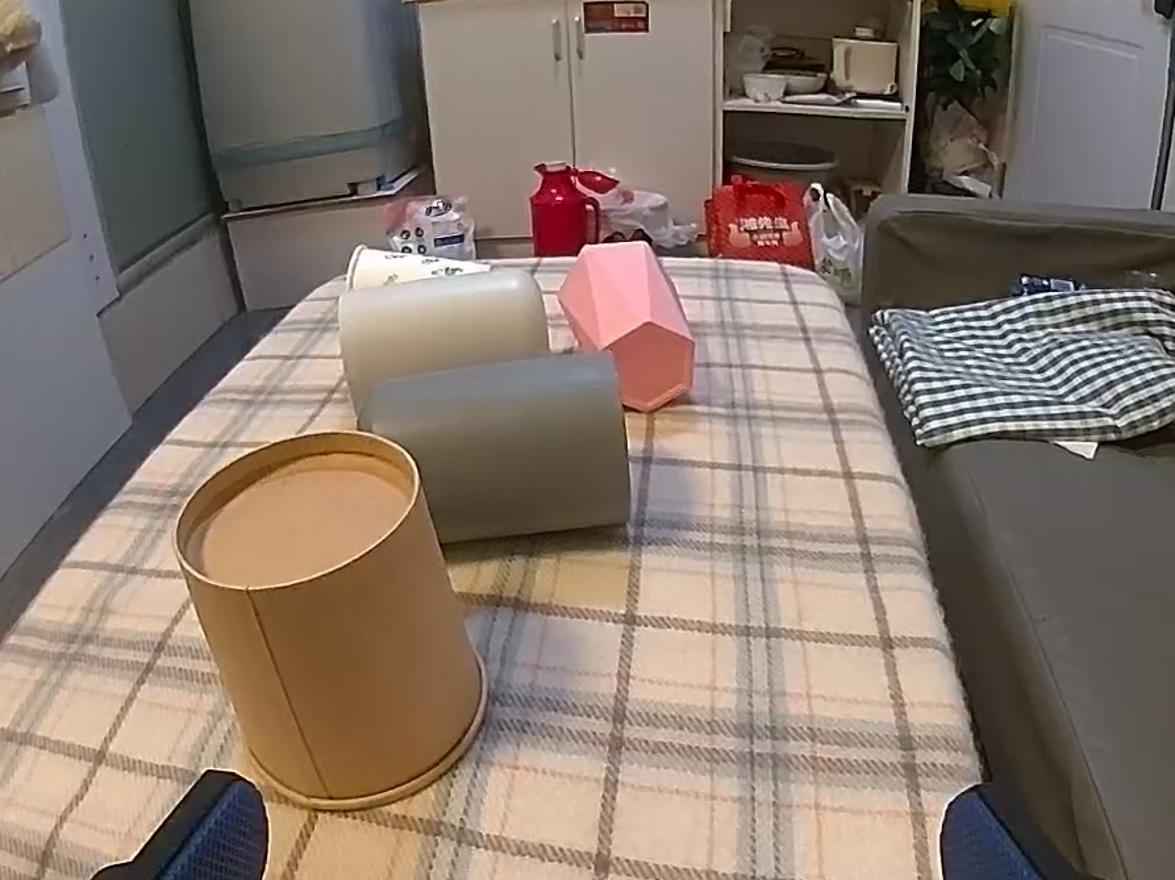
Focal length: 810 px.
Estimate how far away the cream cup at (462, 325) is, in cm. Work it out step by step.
Actual size ≈ 10.4 cm
Edges: (342, 352), (545, 308)
Apparent size = √((545 - 342)² + (352 - 308)²) = 208 px
Depth = focal length · actual size / apparent size = 810 · 10.4 / 208 = 40.5 cm
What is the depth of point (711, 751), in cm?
25.2
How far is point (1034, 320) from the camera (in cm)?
88.3
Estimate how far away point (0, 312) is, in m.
1.096
